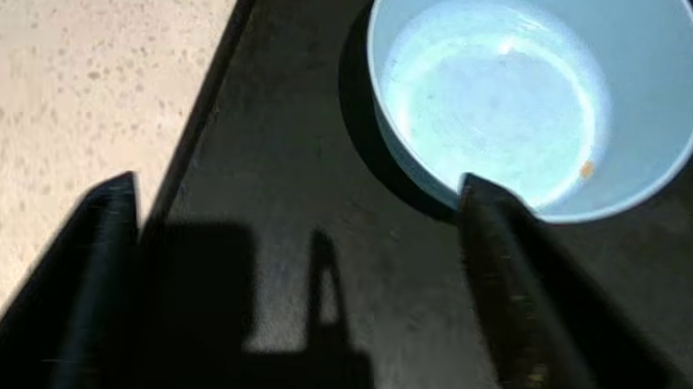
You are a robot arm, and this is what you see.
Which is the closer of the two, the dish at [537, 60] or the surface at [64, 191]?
The surface at [64, 191]
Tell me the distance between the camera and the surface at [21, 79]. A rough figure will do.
270 millimeters
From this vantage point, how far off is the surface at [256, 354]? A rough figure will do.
253 millimeters
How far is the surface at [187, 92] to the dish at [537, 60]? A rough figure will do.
148 millimeters
